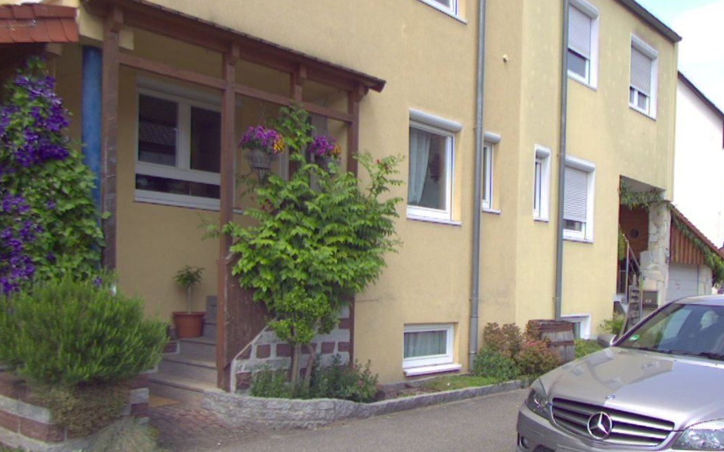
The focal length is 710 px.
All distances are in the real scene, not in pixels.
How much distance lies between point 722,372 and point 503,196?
6308mm

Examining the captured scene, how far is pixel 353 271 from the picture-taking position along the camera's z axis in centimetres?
700

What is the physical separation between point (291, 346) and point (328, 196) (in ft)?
5.00

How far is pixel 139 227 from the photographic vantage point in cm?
786

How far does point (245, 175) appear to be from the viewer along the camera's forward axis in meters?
7.59

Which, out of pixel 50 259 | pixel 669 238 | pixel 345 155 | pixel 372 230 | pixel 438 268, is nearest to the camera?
pixel 50 259

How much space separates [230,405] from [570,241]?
7749 mm

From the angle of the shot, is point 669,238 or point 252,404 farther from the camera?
point 669,238

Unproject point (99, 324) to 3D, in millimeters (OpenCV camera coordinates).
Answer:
(-1829, 666, 4920)

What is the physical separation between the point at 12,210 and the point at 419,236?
5.08 meters

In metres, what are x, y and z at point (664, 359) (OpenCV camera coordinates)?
(2.13, 0.90, 4.87)

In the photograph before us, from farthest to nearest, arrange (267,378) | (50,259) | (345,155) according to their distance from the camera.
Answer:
(345,155) > (267,378) > (50,259)

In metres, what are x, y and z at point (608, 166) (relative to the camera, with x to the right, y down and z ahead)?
(4.69, -1.07, 13.51)

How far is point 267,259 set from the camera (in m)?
6.76

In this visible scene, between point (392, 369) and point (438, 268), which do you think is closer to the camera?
point (392, 369)

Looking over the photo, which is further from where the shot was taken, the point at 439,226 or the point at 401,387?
the point at 439,226

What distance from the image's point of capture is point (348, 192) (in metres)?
7.58

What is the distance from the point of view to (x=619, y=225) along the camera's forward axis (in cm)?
1385

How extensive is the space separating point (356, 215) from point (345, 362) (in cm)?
152

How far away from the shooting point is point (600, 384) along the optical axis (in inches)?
178

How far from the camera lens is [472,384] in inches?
331

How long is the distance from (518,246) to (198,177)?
16.8 ft

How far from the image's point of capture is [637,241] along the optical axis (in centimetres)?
1674
